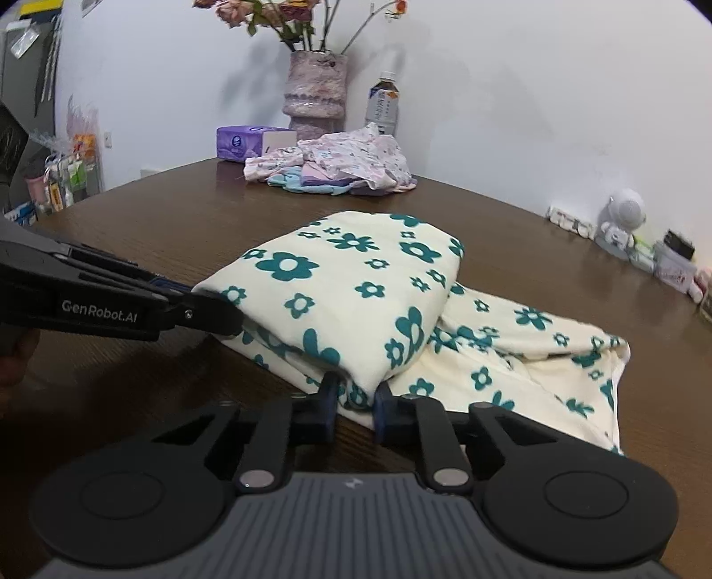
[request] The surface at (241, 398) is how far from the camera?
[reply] 163 millimeters
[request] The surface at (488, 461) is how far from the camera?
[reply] 67 millimeters
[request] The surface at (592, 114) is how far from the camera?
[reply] 450 millimeters
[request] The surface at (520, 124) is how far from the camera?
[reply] 537 millimeters
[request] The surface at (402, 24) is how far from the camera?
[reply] 527 millimeters
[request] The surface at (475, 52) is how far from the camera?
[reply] 501 millimeters
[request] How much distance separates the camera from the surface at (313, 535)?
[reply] 42 millimeters
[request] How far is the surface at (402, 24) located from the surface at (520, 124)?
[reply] 334 millimeters
